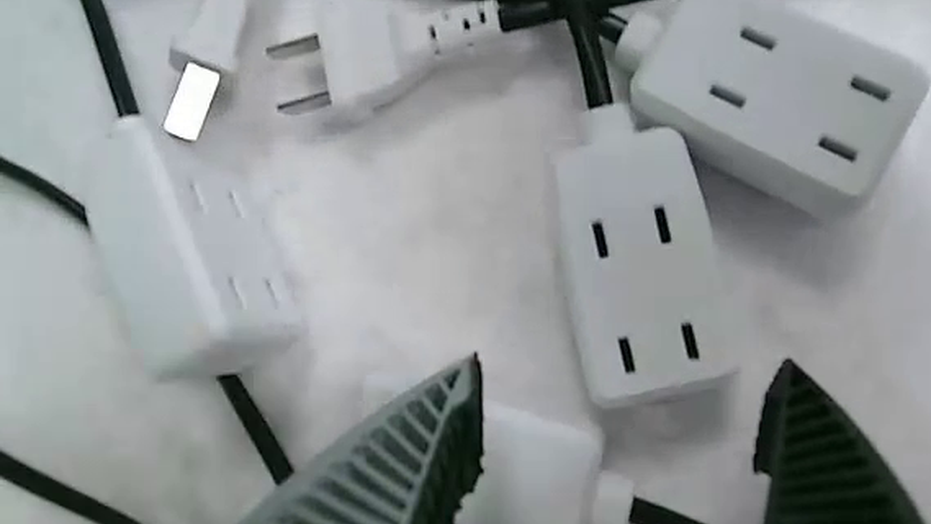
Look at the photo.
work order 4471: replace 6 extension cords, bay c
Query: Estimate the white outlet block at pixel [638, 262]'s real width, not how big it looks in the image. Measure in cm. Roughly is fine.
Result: Approximately 3 centimeters.
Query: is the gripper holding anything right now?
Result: no, it doesn't look like it
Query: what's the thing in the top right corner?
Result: a white outlet block with slots
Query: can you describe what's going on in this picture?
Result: several white outlet blocks and plugs with black cords are scattered on a pale surface. two dark, ridged gripper fingers reach in from the bottom of the view.
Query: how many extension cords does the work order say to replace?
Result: 6 extension cords
